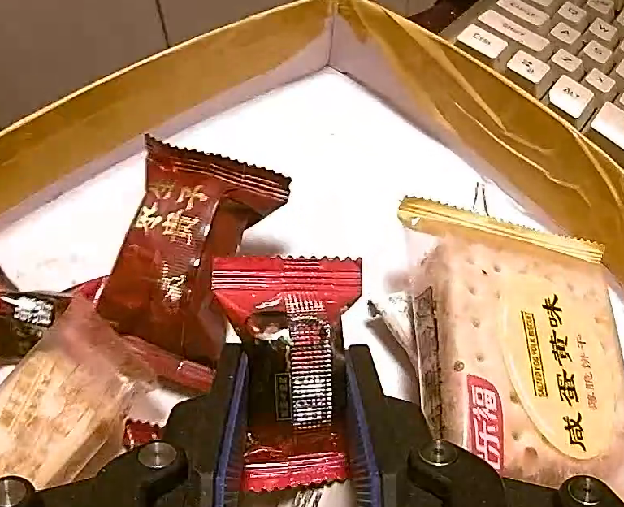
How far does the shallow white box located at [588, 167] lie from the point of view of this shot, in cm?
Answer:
15.7 centimetres
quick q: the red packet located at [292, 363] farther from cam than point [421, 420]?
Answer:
yes
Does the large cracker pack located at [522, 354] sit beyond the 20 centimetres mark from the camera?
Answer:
no
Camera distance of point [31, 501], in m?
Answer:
0.064 metres
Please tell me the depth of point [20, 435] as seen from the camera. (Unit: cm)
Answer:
12.2 centimetres
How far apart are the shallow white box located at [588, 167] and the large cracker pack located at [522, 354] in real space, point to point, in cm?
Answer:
7.9 centimetres
